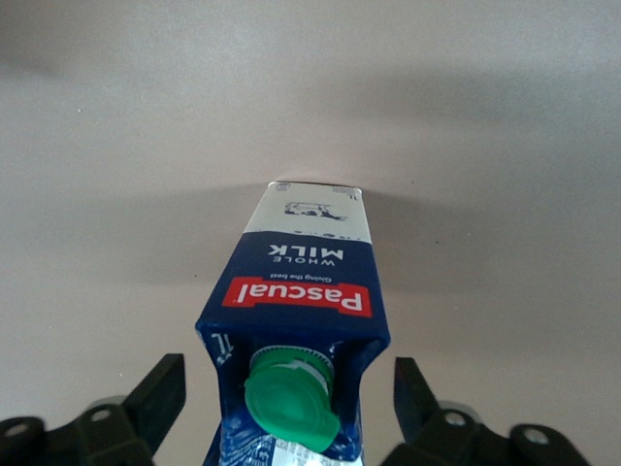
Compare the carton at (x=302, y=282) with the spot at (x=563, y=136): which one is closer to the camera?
carton at (x=302, y=282)
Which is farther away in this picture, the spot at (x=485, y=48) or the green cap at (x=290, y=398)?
spot at (x=485, y=48)
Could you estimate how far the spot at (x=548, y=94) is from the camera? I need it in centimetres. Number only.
27.0
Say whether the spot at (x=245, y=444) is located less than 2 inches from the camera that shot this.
No
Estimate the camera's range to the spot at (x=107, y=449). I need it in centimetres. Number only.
8.6
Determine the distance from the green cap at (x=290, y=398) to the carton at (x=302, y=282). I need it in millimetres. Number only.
49
